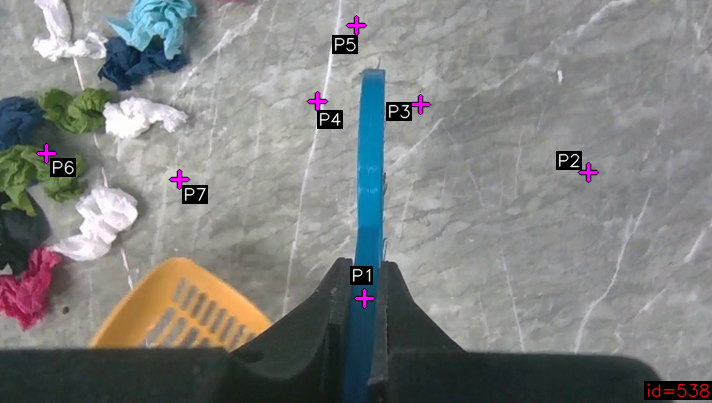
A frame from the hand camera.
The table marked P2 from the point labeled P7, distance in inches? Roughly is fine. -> 12 in
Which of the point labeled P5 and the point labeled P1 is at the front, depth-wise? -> the point labeled P1
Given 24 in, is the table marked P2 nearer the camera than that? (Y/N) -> Y
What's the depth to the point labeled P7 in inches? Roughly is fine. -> 14 in
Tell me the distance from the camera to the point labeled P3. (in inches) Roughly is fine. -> 13 in
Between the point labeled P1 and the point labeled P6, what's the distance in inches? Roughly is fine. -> 12 in
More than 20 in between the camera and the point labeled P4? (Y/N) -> N
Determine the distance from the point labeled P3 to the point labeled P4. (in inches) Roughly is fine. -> 3 in
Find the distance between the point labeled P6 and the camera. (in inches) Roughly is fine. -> 13 in
